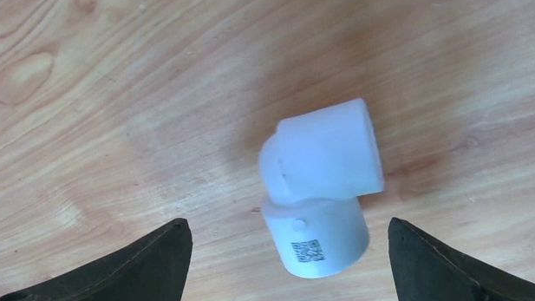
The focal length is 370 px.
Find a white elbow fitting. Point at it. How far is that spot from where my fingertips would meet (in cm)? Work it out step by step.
Where the fingertips would meet: pixel (274, 226), depth ≈ 14.9 cm
White elbow fitting: pixel (319, 156), depth ≈ 12.3 cm
Ahead = object depth - fingertip depth = 12.3 - 14.9 = -2.6 cm
Right of the fingertips ≈ 1.6 cm
Down from the fingertips ≈ -2.6 cm
Distance = sqrt(ahead^2 + right^2 + down^2) = sqrt((-2.6)^2 + 1.6^2 + (-2.6)^2) = 4.0 cm
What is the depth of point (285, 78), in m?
0.144
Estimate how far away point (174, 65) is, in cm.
15.1
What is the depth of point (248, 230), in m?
0.185
